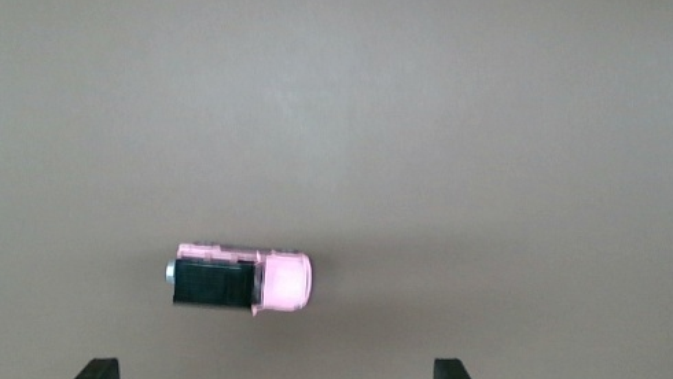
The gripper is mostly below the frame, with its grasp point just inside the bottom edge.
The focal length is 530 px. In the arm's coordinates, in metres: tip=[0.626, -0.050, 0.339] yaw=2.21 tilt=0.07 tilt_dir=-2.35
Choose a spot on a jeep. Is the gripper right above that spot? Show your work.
Jeep: at (242, 280)
Spot straight below the gripper: (306, 225)
Gap right in the picture ~ -0.059 m
Gap up in the picture ~ -0.048 m
Picture right, in the arm's axes = (cos(yaw), sin(yaw)) = (cos(2.21), sin(2.21)) = (-0.597, 0.803)
Picture up, in the arm's axes = (-sin(yaw), cos(yaw)) = (-0.803, -0.597)
Move = gap right * picture right + gap up * picture up = -0.059 * (-0.597, 0.803) + (-0.048) * (-0.803, -0.597) = (0.074, -0.019) m
New position = tip + move = (0.626, -0.050) + (0.074, -0.019) = (0.700, -0.069) m
Distance to move = sqrt(0.074**2 + (-0.019)**2) = 0.076 m
Lined up (within 0.02 m)? 0.076 >= 0.02, so no
